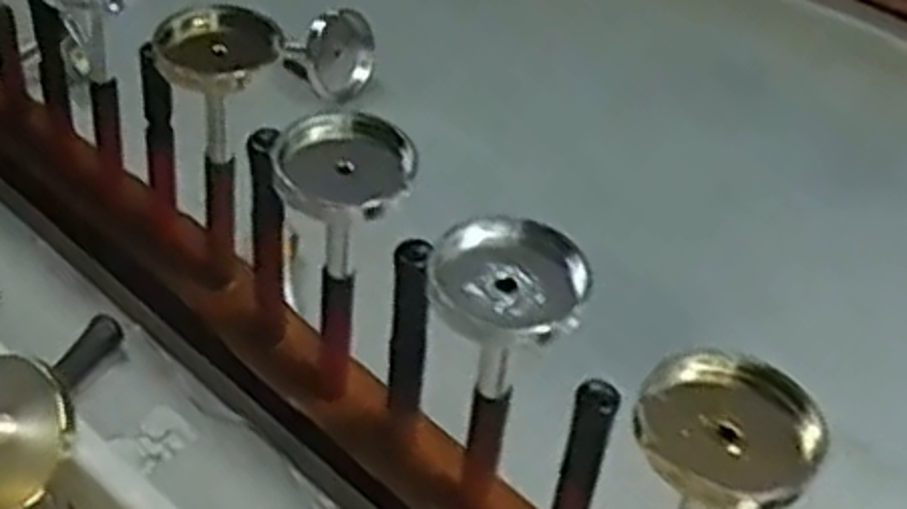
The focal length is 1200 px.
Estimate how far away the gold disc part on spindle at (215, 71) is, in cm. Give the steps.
Endpoints: (274, 21), (206, 156)
Real span ≈ 8.1 cm
Apparent span = √((274 - 206)² + (156 - 21)²) = 151 px
Distance = focal length · real span / apparent span = 1200 · 8.1 / 151 = 64.4 cm
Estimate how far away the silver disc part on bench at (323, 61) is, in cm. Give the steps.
Endpoints: (338, 8), (338, 103)
Real span ≈ 7.3 cm
Apparent span = 103 - 8 = 95 px
Distance = focal length · real span / apparent span = 1200 · 7.3 / 95 = 92.2 cm
